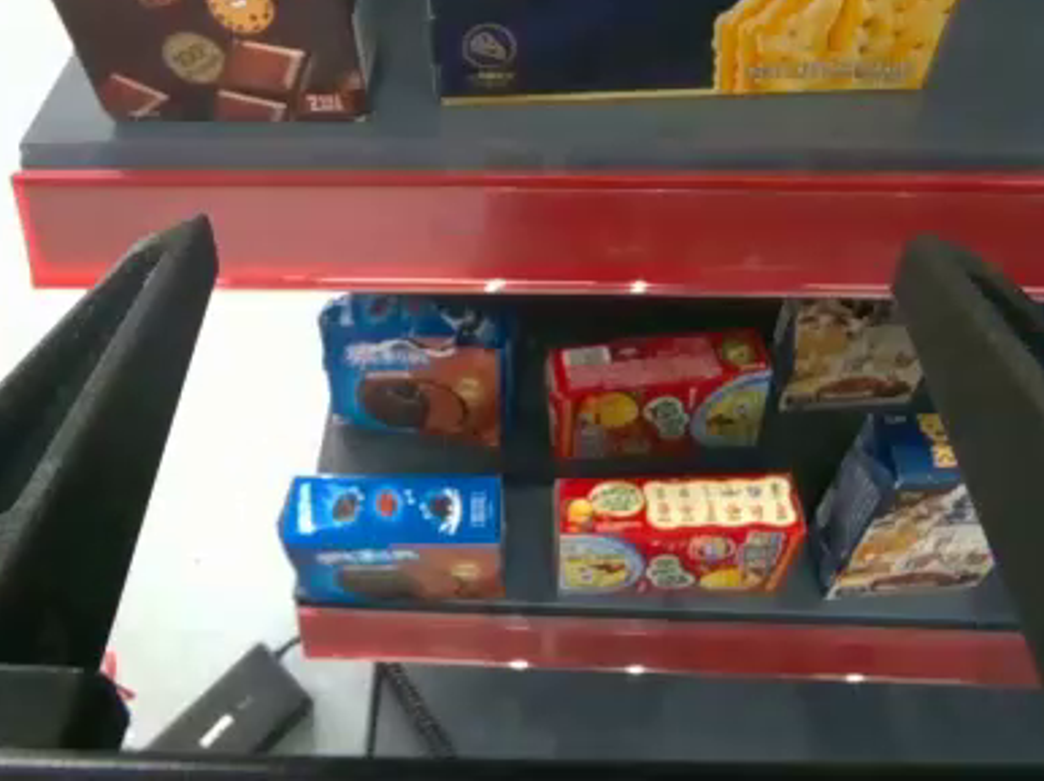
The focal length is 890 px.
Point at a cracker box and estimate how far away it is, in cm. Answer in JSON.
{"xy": [685, 533], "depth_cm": 52.4}
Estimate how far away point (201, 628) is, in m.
1.07
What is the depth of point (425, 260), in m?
0.30
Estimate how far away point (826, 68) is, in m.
0.28
